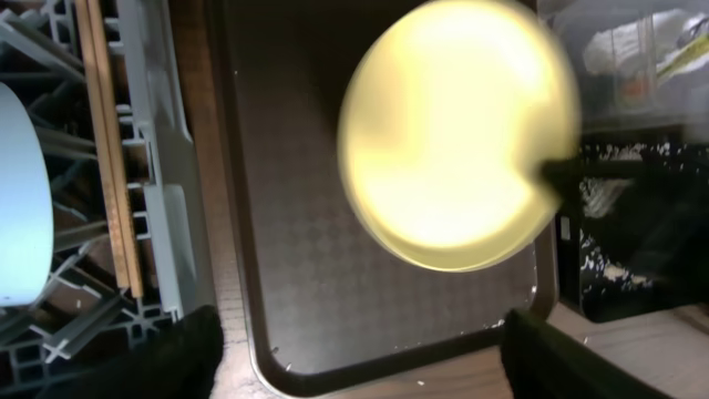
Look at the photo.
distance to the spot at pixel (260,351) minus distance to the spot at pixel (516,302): -73 millimeters
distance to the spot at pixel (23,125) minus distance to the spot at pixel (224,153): -115 millimeters
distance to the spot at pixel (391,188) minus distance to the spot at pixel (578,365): 204 millimeters
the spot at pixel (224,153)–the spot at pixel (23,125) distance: 125 millimeters
